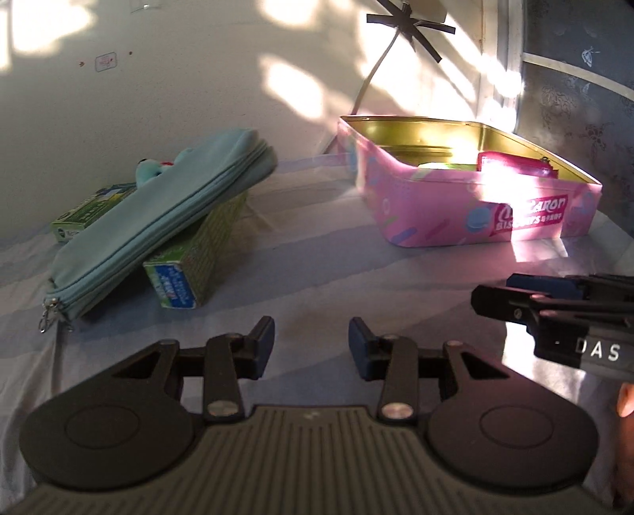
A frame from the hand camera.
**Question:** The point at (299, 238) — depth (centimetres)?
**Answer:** 26.3

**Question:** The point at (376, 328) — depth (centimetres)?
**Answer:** 17.8

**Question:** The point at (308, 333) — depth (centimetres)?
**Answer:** 17.7

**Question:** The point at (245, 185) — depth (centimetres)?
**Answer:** 20.1

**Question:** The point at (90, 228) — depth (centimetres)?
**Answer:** 20.2

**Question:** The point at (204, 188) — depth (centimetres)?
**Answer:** 18.0

